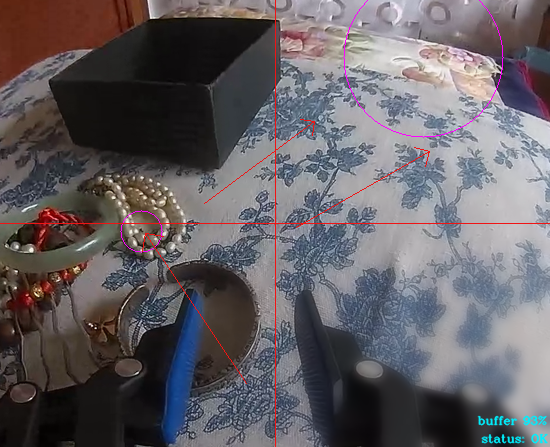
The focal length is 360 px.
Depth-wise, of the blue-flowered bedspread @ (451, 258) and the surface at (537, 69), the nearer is the blue-flowered bedspread @ (451, 258).
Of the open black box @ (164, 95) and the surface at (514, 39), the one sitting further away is the surface at (514, 39).
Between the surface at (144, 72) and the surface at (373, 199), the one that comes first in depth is the surface at (373, 199).
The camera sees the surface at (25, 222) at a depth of 0.168 m.
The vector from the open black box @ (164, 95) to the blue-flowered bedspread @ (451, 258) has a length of 0.173 m.
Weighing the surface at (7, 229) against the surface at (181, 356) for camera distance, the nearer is the surface at (181, 356).
